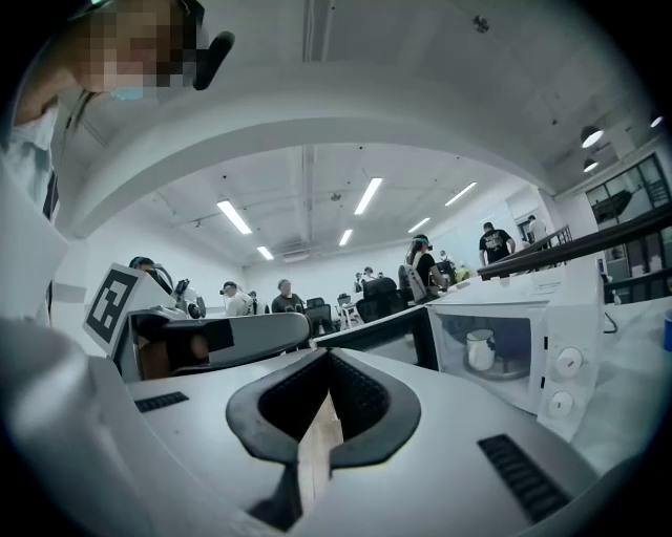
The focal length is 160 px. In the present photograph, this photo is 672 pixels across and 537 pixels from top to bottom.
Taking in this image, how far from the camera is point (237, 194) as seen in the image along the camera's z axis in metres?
2.56

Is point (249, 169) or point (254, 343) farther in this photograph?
point (249, 169)

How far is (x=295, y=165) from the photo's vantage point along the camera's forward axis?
2.35m

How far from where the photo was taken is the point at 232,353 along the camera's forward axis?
0.260 feet

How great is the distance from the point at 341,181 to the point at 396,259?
10.679 feet

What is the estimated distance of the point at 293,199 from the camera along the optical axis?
3.23 metres

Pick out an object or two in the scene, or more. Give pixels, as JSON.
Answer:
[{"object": "microwave", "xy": [557, 325]}, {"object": "cup", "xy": [480, 349]}]

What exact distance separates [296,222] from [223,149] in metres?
3.41

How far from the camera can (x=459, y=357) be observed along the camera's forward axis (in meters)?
0.38

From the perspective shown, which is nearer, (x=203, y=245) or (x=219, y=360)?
(x=219, y=360)

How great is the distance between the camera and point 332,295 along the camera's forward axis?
16.469 feet

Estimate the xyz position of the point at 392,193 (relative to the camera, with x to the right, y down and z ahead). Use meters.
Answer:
(1.479, -1.929, 3.735)

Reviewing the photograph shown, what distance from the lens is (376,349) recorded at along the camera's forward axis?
40.6cm

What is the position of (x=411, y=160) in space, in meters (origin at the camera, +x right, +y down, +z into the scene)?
(1.613, -2.270, 2.790)

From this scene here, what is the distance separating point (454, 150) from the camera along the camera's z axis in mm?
1119

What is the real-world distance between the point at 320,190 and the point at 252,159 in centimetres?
158.1

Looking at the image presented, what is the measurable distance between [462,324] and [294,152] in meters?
2.81

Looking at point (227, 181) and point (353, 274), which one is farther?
point (353, 274)
